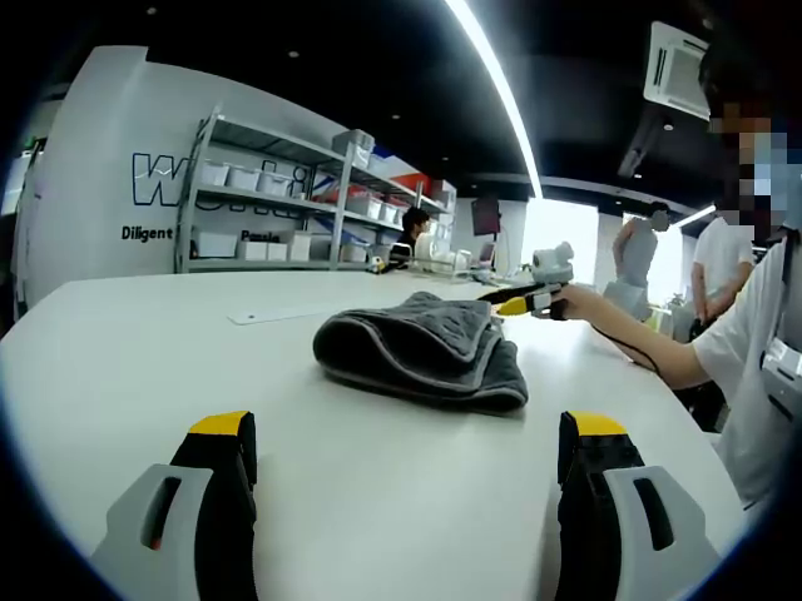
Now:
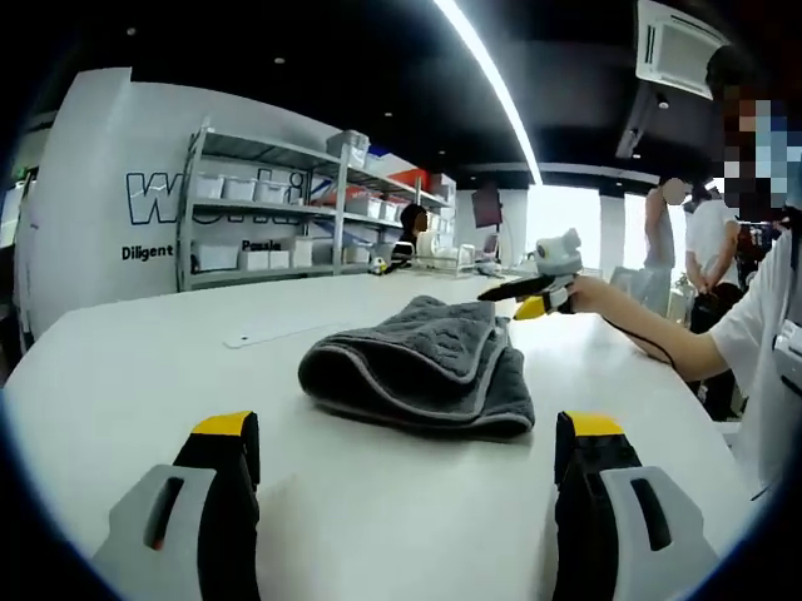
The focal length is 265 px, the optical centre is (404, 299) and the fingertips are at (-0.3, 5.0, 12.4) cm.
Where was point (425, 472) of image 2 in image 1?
[429, 440]
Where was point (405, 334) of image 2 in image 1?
[413, 315]
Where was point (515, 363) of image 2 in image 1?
[509, 351]
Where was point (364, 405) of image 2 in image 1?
[374, 375]
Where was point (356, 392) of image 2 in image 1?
[368, 363]
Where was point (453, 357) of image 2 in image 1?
[456, 338]
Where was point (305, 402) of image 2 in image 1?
[316, 373]
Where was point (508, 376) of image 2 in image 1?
[502, 360]
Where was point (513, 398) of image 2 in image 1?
[507, 378]
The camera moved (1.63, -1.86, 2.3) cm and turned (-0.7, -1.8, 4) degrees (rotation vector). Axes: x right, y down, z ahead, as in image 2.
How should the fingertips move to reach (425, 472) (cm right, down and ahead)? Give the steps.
Same point in image 1: (429, 440)
Lens distortion: too large to triangulate
Depth ~ 13.7 cm
Right of the camera ~ 1.3 cm
Down from the camera ~ 10.6 cm
Offset = (right, down, depth) - fingertips = (1.3, 10.6, 13.7) - (-0.3, 5.0, 12.4) = (1.6, 5.6, 1.3) cm
Would the fingertips close on that exact spot? no
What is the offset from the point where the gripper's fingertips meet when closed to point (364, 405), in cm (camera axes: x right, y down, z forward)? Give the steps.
Same point in image 1: (374, 375)
Lens distortion: too large to triangulate
Depth ~ 19.0 cm
Right of the camera ~ -3.1 cm
Down from the camera ~ 8.0 cm
Offset = (right, down, depth) - fingertips = (-3.1, 8.0, 19.0) - (-0.3, 5.0, 12.4) = (-2.8, 3.0, 6.6) cm
Would the fingertips close on that exact spot? no
